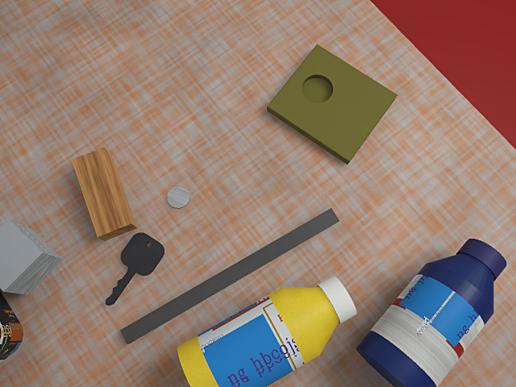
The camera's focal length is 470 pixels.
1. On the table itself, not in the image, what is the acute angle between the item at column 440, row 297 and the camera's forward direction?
43°
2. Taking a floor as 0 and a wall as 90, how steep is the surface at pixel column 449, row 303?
11°
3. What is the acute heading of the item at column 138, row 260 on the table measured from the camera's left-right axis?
58°
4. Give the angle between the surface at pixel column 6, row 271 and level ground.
0°
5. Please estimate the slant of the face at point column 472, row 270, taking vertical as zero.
56°
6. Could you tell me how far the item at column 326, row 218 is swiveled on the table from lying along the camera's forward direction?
60°
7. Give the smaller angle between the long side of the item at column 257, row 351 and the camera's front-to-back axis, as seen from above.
62°
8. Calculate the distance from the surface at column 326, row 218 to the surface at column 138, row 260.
146 mm
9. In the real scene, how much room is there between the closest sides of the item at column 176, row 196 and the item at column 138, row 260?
28 mm
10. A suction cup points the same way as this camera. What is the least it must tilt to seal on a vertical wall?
74°
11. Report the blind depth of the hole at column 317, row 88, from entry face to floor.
6 mm
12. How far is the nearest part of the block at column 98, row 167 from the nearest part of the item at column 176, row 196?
29 mm
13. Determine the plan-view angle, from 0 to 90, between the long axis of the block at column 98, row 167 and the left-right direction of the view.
67°
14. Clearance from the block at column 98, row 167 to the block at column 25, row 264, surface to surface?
33 mm
